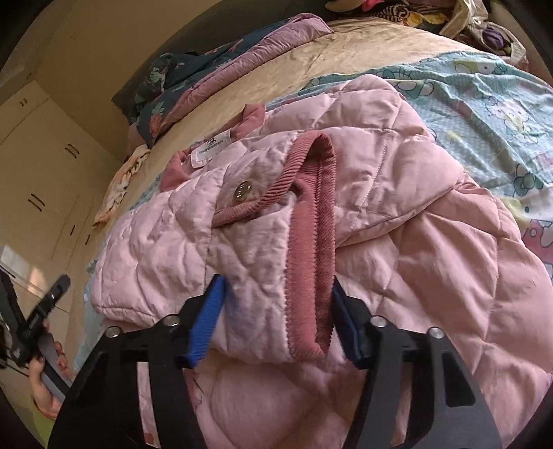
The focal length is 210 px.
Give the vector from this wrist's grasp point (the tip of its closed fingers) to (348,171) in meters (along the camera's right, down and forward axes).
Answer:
(0.050, -0.075, 0.007)

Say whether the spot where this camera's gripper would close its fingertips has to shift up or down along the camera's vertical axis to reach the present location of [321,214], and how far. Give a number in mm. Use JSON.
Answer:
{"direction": "up", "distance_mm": 43}

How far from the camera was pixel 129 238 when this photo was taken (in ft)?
0.675

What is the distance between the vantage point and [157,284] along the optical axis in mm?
142

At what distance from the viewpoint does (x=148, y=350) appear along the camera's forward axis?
0.182ft

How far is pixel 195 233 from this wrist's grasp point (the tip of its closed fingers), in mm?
67

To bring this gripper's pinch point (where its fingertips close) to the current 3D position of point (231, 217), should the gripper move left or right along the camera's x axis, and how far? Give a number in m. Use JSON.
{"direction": "left", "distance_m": 0.027}

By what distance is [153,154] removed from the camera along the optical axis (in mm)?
868

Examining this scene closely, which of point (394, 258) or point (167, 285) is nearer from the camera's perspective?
point (394, 258)

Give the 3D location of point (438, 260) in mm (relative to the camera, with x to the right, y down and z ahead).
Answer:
(90, 19, 90)

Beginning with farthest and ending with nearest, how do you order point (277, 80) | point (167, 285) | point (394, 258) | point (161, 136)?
point (161, 136)
point (277, 80)
point (167, 285)
point (394, 258)

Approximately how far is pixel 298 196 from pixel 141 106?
1572 mm

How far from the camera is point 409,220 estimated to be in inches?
4.53

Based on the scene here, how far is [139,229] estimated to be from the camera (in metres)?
0.193

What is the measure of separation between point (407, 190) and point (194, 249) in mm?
145

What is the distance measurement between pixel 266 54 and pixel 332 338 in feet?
3.501

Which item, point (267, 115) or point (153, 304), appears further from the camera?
point (267, 115)

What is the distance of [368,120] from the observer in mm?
147

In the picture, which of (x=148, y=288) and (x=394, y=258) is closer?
(x=394, y=258)

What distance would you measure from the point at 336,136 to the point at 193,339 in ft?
0.541

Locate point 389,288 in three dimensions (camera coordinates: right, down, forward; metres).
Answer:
(0.064, 0.035, 0.103)

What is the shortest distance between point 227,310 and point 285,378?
5.4 centimetres

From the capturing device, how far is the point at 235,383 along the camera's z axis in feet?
0.363

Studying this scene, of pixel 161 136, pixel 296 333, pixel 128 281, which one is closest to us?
pixel 296 333

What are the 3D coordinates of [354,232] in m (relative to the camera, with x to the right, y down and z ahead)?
(0.047, 0.004, 0.121)

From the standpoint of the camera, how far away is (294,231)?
10.4cm

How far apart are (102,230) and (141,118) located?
0.765 m
